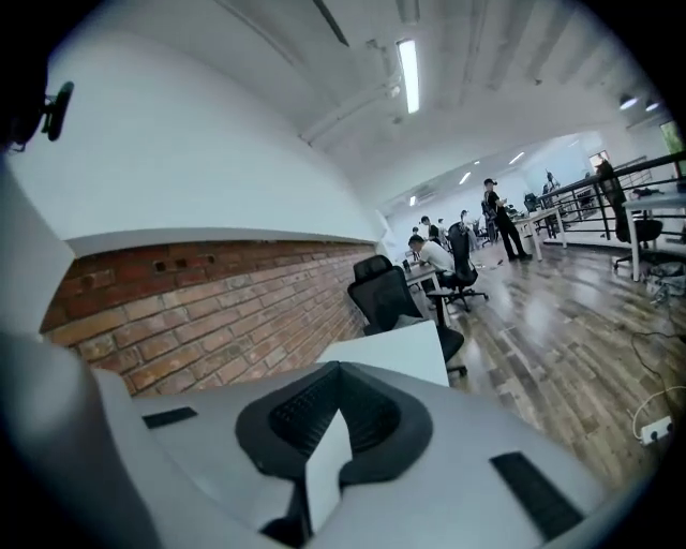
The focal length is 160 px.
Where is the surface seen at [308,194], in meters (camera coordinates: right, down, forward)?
(-0.265, -0.616, 1.117)

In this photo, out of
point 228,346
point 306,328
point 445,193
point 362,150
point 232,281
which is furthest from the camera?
point 445,193

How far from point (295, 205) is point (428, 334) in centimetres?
97.5

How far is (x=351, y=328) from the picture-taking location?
123.7 centimetres

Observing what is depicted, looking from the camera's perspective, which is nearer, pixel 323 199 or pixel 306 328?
pixel 306 328

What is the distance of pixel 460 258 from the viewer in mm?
1794

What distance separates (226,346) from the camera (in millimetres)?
466

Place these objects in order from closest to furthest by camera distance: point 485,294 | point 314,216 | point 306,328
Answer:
point 306,328, point 314,216, point 485,294

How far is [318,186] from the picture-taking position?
1364mm

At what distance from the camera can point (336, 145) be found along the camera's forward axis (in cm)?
203.7

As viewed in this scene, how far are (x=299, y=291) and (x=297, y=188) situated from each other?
70.3 cm

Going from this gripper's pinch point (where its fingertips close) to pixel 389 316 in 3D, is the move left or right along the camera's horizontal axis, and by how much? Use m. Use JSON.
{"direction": "right", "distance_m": 0.378}

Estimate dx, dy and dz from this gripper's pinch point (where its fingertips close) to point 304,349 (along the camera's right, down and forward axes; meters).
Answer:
(-0.190, 0.312, 0.668)

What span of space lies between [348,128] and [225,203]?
2244 mm

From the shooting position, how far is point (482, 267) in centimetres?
285.7

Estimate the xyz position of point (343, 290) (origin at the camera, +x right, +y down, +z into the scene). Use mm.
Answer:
(-2, 108, 1363)

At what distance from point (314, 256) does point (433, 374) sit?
100.0cm

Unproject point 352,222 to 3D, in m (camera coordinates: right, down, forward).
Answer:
(0.099, -0.648, 1.857)

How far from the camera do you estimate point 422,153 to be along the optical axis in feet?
7.394

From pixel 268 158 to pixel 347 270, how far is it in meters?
1.134

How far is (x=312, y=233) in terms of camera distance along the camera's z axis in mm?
987

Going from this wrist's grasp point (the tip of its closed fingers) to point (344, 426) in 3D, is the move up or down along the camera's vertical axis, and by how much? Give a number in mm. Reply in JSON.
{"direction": "down", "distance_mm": 357}

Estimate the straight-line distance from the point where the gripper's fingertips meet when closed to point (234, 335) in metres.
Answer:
0.581

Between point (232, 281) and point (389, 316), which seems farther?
point (389, 316)

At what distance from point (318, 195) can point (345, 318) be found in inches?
40.95

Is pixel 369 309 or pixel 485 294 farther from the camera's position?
pixel 485 294

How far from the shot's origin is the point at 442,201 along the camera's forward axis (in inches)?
134.87
